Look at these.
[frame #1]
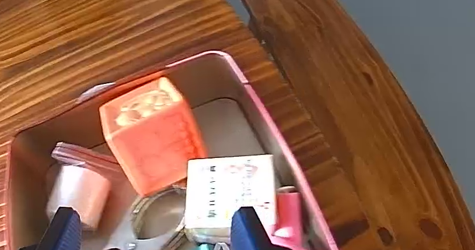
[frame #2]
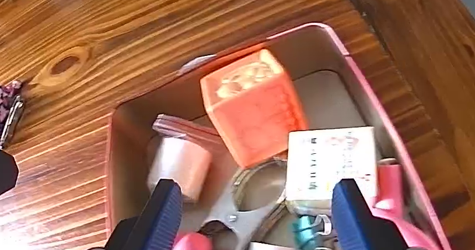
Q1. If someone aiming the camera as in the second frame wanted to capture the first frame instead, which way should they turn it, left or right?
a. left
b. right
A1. b.

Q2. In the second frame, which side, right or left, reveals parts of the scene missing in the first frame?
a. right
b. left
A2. b.

